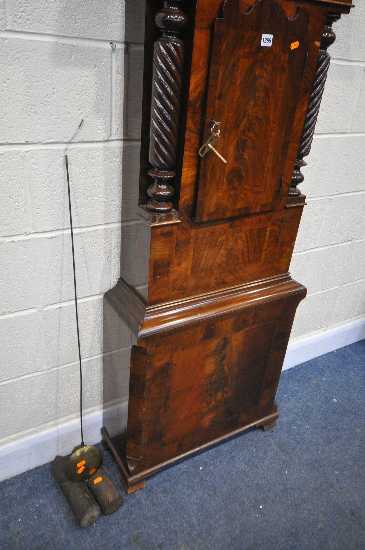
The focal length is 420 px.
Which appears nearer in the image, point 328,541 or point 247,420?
point 328,541

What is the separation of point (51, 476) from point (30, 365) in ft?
1.42

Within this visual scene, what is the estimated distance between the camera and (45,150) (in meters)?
1.06

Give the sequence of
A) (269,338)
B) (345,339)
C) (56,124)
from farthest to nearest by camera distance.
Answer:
(345,339) > (269,338) > (56,124)

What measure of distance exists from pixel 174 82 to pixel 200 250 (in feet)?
1.44

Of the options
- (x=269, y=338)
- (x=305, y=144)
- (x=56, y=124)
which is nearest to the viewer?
(x=56, y=124)

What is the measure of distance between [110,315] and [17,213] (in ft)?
1.38

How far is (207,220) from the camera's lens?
1144mm

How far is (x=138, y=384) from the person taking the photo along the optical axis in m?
1.23

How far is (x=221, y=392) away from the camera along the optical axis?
146cm

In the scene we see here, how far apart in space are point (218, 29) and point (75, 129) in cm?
42

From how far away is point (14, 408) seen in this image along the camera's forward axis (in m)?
1.35

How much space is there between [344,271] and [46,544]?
5.33ft

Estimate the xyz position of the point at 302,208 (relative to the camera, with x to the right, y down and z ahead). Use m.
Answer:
(0.39, -0.21, 1.36)

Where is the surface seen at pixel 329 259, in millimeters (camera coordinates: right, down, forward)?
(663, -68, 1906)

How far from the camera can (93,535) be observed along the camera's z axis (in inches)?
50.3

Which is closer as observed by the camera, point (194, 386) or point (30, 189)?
point (30, 189)

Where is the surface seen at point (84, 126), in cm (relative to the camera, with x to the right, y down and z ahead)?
(-25, -38, 108)

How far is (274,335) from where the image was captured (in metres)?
1.50

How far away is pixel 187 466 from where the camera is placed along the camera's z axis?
1.52 meters

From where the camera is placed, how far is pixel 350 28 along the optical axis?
1.43 metres

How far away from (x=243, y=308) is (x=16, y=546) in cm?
97

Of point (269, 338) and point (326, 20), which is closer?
point (326, 20)
